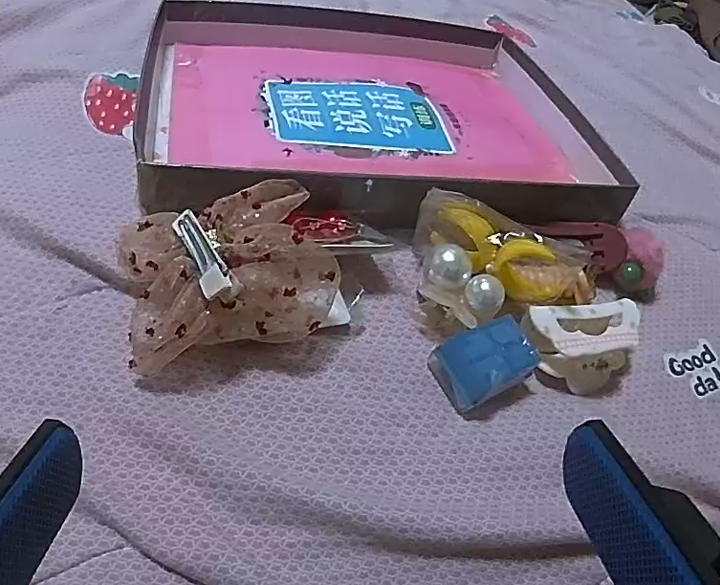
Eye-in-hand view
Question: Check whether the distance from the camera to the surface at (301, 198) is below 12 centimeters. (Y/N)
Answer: N

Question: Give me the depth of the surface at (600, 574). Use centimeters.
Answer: 23.5 centimeters

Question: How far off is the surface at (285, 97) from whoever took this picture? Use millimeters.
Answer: 397 millimeters

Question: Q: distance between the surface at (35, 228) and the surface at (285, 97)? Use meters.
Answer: 0.202 meters

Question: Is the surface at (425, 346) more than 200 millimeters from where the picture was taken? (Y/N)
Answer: Y

